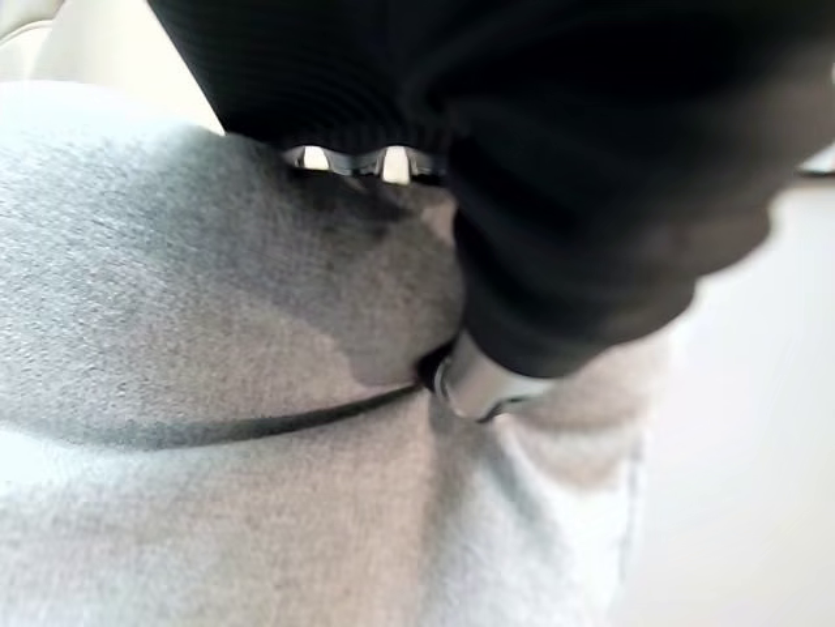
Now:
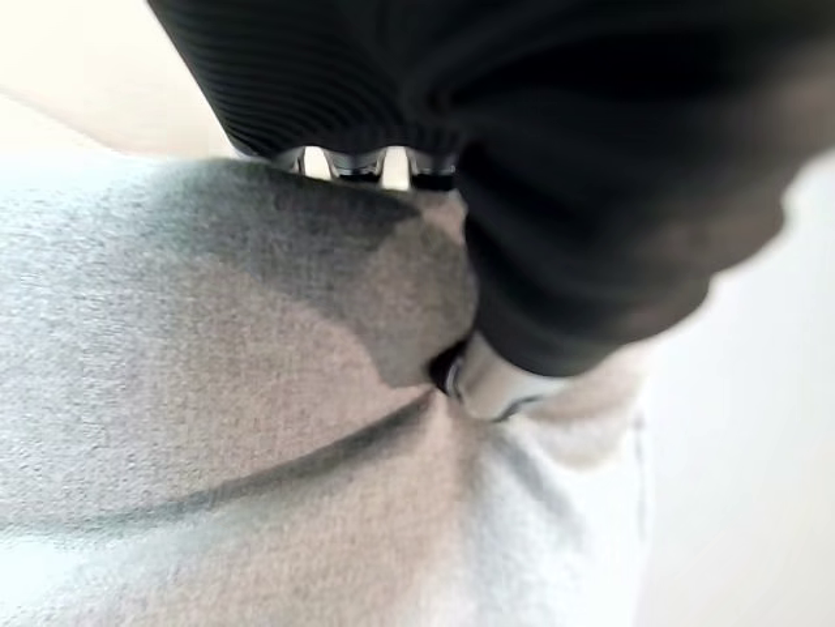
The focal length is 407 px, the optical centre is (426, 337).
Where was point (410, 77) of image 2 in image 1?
on the gripper
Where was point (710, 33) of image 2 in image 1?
on the gripper
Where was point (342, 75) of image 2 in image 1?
on the gripper
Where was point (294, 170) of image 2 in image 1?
on the gripper
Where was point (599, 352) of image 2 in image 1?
on the gripper
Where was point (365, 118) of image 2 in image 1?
on the gripper
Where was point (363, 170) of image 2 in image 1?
on the gripper
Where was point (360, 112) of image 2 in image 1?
on the gripper
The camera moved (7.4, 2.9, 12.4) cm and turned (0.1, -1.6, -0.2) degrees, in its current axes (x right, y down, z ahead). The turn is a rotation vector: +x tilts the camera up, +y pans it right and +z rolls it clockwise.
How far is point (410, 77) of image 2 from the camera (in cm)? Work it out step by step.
Same point in image 1: it moves with the camera, so can't triangulate
Depth by eye ≈ 5.8 cm
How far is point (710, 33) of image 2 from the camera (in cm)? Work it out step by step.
Same point in image 1: it moves with the camera, so can't triangulate
Depth by eye ≈ 3.8 cm
